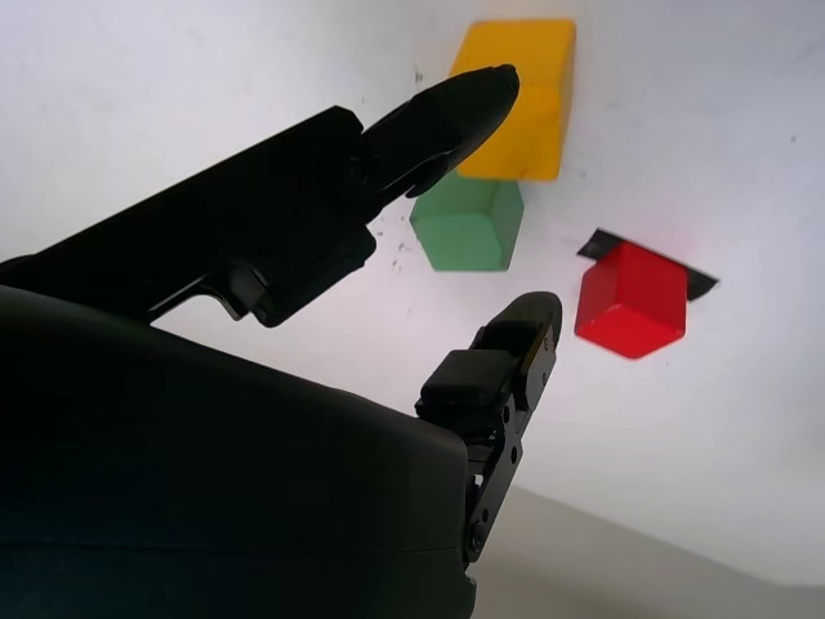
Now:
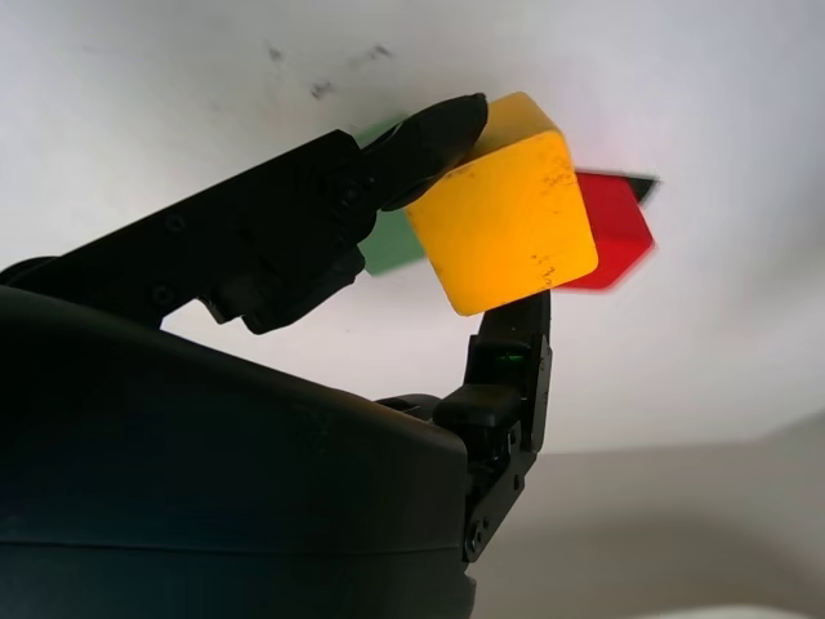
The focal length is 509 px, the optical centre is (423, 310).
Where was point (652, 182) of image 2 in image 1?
[714, 282]
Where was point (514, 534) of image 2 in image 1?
[497, 563]
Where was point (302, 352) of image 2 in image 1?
[367, 316]
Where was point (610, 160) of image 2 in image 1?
[676, 248]
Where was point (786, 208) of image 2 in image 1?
out of view
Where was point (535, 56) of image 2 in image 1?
[627, 140]
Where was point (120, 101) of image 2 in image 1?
[298, 76]
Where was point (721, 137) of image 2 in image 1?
[788, 263]
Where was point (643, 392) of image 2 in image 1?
[666, 482]
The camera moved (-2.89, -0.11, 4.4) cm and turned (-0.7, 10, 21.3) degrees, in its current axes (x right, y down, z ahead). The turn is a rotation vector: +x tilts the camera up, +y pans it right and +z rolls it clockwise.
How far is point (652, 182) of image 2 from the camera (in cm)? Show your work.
In image 1: (714, 282)
Lens distortion: small
Corrected for the turn = (714, 282) rotated by (0.7, -10, -21.3) degrees = (580, 197)
Shift in x = 580 - 652 = -72 px
Pixels from centre = 580 - 423 = 157 px
Depth = (focal length * move right - pixels from centre * move ahead) / shift = (509 * (-2.89) - 157 * 4.4) / (-72) = (-1471.01 - 690.8) / (-72) = -2161.81 / (-72) = 30.0 cm
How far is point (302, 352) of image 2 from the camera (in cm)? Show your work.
In image 1: (367, 316)
Lens distortion: small
Corrected for the turn = (367, 316) rotated by (0.7, -10, -21.3) degrees = (282, 347)
Shift in x = 282 - 302 = -20 px
Pixels from centre = 282 - 423 = -141 px
Depth = (focal length * move right - pixels from centre * move ahead) / shift = (509 * (-2.89) - (-141) * 4.4) / (-20) = (-1471.01 - (-620.4)) / (-20) = -850.61 / (-20) = 42.5 cm
